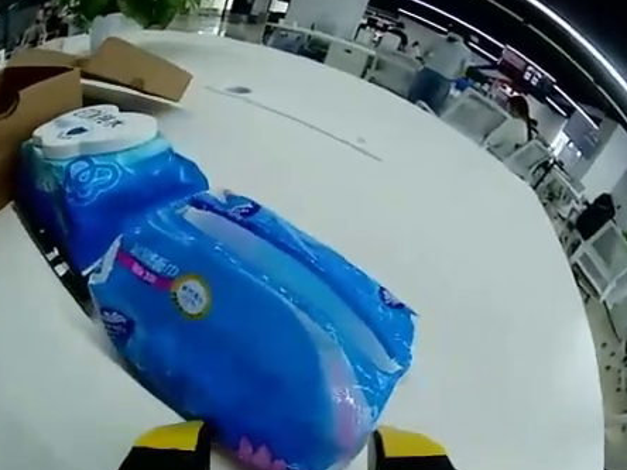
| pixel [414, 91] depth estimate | 2.343 meters |
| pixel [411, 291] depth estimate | 0.217 meters |
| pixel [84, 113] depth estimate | 0.158 meters |
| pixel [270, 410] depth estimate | 0.088 meters |
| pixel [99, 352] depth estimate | 0.113 meters |
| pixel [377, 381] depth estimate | 0.097 meters |
